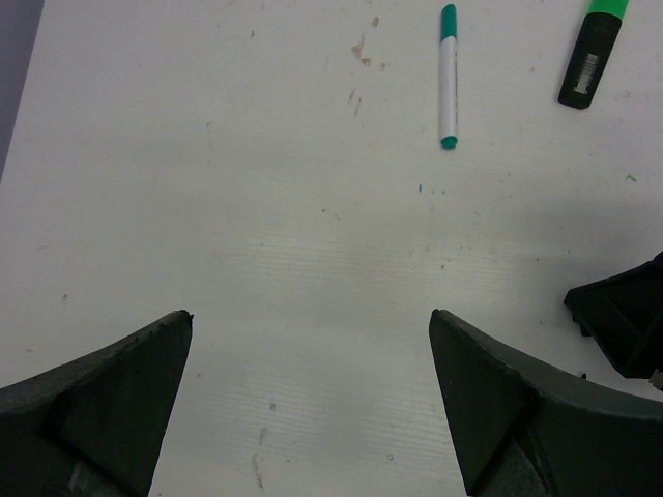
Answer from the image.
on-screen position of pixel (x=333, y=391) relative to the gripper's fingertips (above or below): Below.
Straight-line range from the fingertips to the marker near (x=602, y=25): 33.4 centimetres.
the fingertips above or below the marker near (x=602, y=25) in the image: Below.
